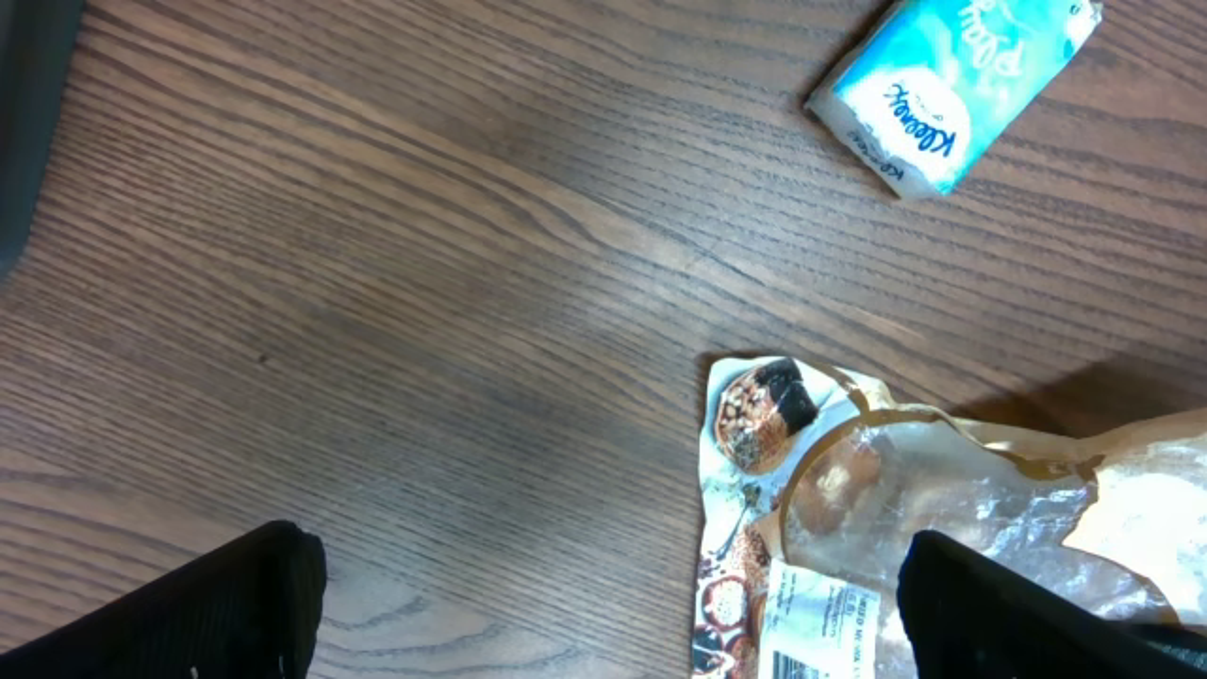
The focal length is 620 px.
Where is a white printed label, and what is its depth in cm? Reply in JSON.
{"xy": [823, 612], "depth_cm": 22.0}
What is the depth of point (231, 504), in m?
0.223
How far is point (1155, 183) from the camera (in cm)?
22.5
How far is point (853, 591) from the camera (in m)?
0.216
